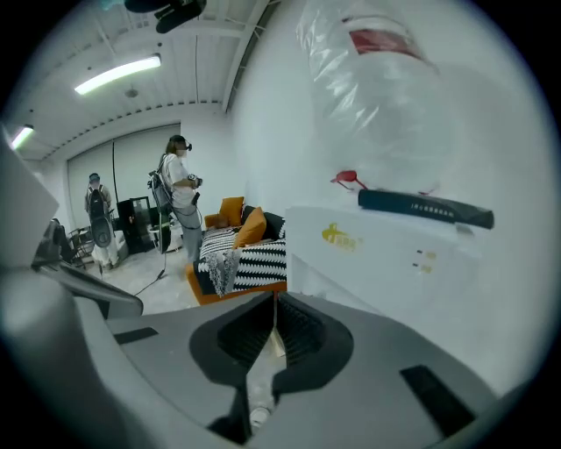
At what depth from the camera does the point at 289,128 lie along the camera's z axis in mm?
697

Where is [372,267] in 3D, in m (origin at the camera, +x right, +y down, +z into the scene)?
(0.100, 0.046, 0.122)

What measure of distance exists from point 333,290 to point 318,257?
3.26 inches

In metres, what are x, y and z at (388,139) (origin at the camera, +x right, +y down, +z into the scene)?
(0.137, -0.106, 0.122)

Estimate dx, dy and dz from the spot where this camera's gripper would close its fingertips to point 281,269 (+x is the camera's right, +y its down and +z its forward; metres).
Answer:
(0.018, 0.191, 0.584)

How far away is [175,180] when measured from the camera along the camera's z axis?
1026 mm

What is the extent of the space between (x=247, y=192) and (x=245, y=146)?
58.6 cm

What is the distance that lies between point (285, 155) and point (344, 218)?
0.781m

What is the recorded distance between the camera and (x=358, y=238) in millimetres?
135

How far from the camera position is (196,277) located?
547 mm

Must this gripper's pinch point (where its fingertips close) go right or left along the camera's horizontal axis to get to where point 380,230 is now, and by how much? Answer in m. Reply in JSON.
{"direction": "right", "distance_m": 0.107}

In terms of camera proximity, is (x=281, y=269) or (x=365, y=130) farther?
(x=281, y=269)

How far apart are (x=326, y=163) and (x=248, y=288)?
0.694 m

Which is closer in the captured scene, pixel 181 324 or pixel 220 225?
pixel 181 324

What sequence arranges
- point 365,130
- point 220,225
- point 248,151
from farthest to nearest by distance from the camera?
point 220,225 > point 248,151 > point 365,130

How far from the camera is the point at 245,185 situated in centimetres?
171.2

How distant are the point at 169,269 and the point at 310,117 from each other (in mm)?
2143

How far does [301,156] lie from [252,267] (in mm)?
632

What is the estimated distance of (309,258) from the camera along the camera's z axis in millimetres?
221

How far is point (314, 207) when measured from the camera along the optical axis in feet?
0.635

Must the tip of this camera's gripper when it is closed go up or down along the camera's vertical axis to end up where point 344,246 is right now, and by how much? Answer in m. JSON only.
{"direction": "up", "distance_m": 0.025}

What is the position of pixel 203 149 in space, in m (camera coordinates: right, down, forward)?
(-1.445, -1.425, 2.127)

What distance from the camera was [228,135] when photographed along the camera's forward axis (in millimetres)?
2232

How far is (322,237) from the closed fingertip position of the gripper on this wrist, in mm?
111

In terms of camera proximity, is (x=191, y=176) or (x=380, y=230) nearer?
(x=380, y=230)

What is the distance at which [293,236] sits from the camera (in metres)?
0.258

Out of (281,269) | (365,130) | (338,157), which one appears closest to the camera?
(365,130)
